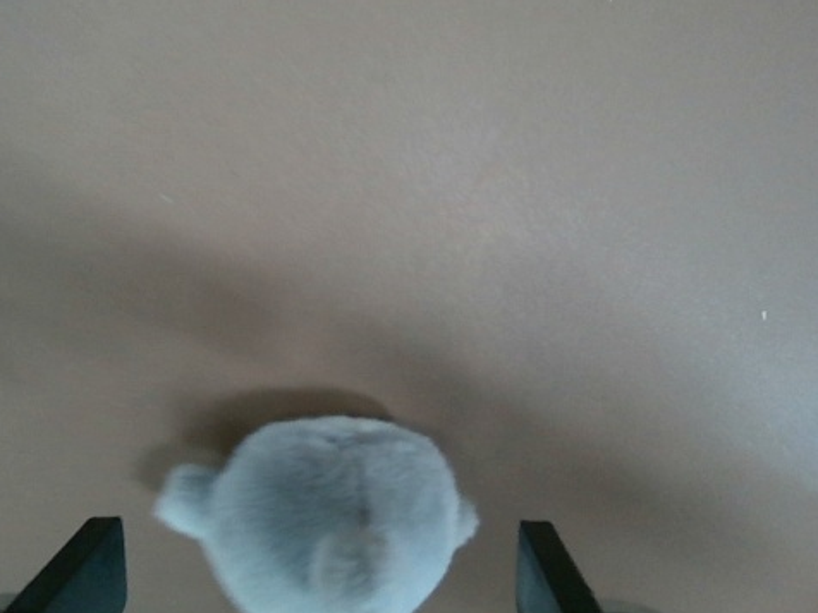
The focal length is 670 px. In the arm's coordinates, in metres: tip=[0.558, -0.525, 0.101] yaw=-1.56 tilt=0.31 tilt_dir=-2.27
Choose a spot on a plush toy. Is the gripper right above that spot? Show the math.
Plush toy: pixel (332, 522)
Spot straight below the gripper: (284, 432)
Error right in the image ≈ 0.011 m
Error up in the image ≈ -0.018 m
Image right, in the arm's axes = (cos(yaw), sin(yaw)) = (cos(-1.56), sin(-1.56)) = (0.011, -1.000)
Image up, in the arm's axes = (-sin(yaw), cos(yaw)) = (1.000, 0.011)
Move = error right · image right + error up · image up = 0.011 · (0.011, -1.000) + (-0.018) · (1.000, 0.011) = (-0.018, -0.011) m
Target = tip + move = (0.558, -0.525) + (-0.018, -0.011) = (0.540, -0.536) m
Distance to move = √((-0.018)² + (-0.011)²) = 0.021 m
Lined up (within 0.02 m)? 0.021 ≥ 0.02, so no
